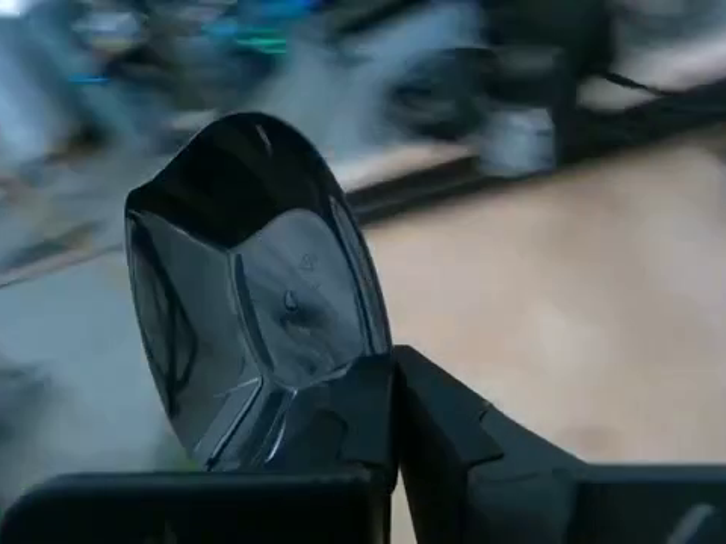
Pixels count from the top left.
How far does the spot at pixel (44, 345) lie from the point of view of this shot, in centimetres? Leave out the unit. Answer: 280.3
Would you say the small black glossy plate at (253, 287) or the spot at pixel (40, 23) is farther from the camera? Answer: spot at pixel (40, 23)
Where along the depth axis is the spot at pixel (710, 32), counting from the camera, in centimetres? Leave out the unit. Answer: 52.4
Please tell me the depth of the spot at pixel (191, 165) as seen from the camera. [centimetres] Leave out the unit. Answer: 13.9
